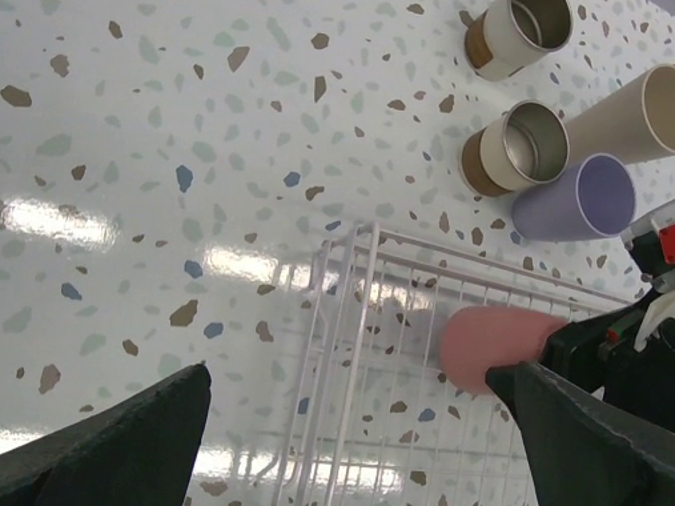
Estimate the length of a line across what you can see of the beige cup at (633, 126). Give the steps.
Physical size ≈ 7.4 cm
Edges: (625, 85), (640, 161)
Size in pixels = √((640 − 625)² + (161 − 85)²) = 77 px
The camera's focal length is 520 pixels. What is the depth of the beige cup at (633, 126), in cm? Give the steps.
Depth = focal length × physical size ÷ size in pixels = 520 × 7.4 ÷ 77 = 50.0 cm
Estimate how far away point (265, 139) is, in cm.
44.7
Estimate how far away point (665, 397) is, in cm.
28.7
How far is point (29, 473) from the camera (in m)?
0.076
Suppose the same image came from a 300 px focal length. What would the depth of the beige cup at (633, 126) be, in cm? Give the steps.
Depth = focal length × physical size ÷ size in pixels = 300 × 7.4 ÷ 77 = 28.8 cm
